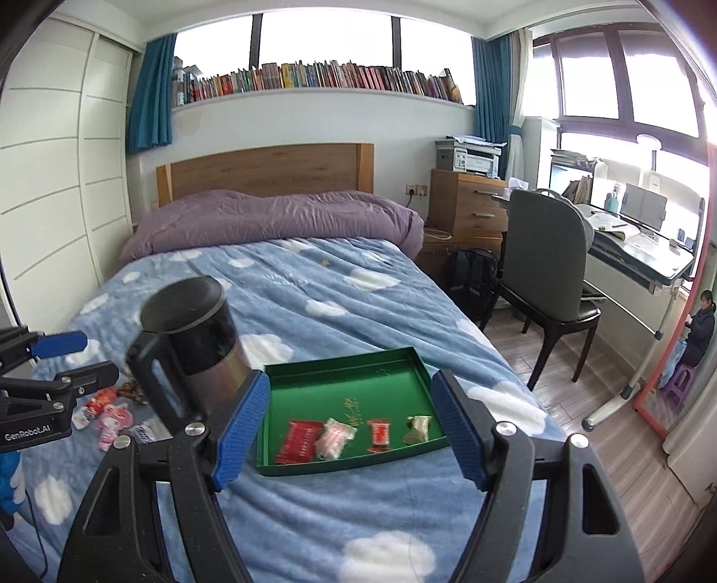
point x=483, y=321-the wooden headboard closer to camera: point x=483, y=321
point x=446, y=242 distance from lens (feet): 5.5
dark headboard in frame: no
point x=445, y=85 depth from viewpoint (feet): 5.0
